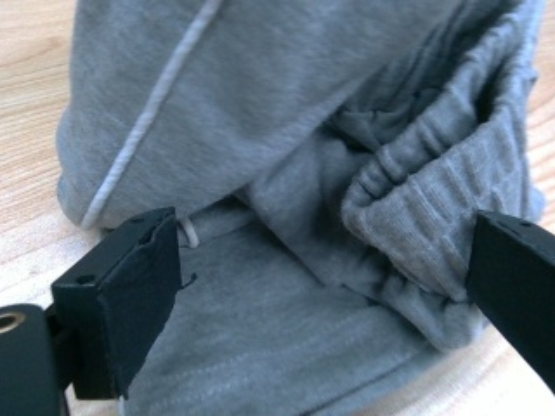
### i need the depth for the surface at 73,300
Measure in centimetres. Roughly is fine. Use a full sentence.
Along the camera's viewing axis, the surface at 73,300 is 6 cm out.

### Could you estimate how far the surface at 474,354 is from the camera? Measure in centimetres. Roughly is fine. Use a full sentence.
Along the camera's viewing axis, the surface at 474,354 is 13 cm out.

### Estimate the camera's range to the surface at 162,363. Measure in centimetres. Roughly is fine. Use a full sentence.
From where the picture was taken, the surface at 162,363 is about 10 cm away.

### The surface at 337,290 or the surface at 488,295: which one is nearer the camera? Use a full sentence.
Of the surface at 337,290 and the surface at 488,295, the shallower in depth is the surface at 488,295.

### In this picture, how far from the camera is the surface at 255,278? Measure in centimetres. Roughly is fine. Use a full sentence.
In camera coordinates, the surface at 255,278 has a depth of 12 cm.

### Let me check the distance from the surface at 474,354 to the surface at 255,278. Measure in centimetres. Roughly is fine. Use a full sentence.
The estimated distance from the surface at 255,278 to the surface at 474,354 is 8 cm.

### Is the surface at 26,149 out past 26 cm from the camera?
No

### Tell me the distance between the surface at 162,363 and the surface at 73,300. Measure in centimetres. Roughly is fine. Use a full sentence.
Measured point to point, the surface at 162,363 and the surface at 73,300 are 5 cm apart.

